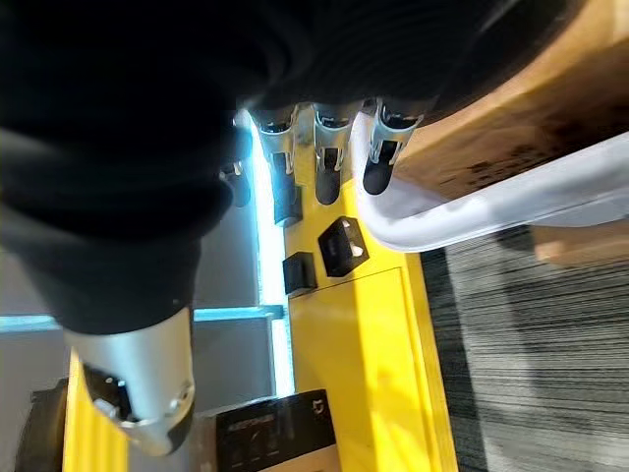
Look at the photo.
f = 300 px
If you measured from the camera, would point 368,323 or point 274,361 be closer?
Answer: Point 368,323
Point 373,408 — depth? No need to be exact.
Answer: About 615 mm
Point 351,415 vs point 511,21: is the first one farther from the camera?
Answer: Yes
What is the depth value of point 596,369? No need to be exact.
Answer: About 477 mm
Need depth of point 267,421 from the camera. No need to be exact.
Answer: About 644 mm
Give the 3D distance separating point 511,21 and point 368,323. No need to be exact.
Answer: About 564 mm
